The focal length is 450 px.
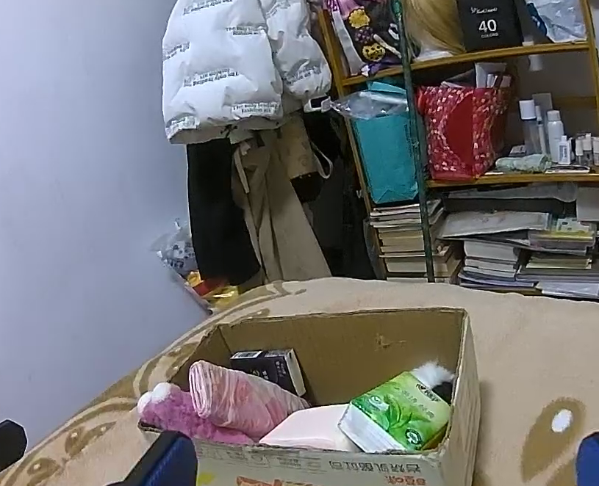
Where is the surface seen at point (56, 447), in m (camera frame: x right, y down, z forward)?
(-0.355, 0.263, 0.523)

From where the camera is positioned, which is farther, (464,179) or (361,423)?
(464,179)

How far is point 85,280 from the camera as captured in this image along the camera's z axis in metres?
1.28

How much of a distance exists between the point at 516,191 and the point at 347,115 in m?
0.49

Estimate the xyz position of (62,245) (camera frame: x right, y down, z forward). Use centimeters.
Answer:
(-71.9, -1.5, 123.5)

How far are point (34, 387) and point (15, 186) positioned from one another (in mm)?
580

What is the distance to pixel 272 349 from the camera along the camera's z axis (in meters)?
0.42

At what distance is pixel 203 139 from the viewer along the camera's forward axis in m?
1.11

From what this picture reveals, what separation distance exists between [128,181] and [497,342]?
1240 millimetres

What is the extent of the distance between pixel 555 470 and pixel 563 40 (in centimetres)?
94.9

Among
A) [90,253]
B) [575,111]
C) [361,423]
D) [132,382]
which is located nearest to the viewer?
[361,423]

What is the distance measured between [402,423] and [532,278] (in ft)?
3.33

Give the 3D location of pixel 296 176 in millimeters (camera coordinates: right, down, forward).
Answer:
(-12, -198, 1346)

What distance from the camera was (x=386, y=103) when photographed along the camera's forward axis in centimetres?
111.6

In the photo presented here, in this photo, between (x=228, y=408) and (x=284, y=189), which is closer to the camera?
(x=228, y=408)

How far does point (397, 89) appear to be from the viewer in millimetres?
1117

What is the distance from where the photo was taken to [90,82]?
1.27 metres

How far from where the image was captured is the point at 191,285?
1402 millimetres

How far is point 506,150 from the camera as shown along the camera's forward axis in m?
1.14

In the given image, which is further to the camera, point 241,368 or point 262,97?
point 262,97

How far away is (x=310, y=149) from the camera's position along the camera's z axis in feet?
4.44

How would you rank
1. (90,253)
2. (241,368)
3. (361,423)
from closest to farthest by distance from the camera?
(361,423) < (241,368) < (90,253)

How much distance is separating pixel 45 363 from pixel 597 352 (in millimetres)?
1366
